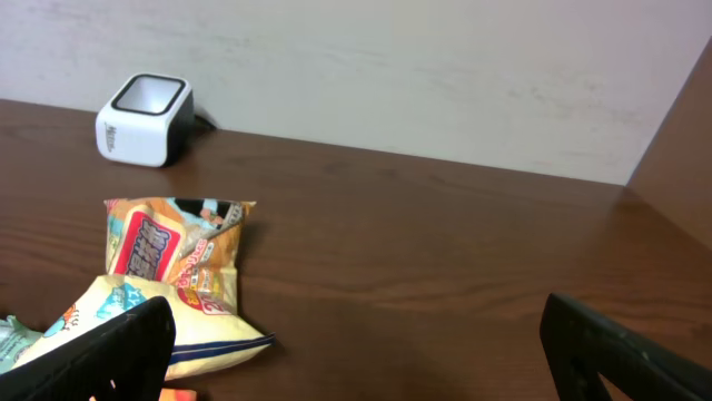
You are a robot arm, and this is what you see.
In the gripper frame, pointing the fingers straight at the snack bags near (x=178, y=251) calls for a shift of 5 inches to the left and 3 inches down.
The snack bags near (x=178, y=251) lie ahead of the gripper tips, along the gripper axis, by 7 inches.
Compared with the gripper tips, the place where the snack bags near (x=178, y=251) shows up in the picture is higher.
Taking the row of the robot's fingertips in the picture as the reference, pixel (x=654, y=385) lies below it.
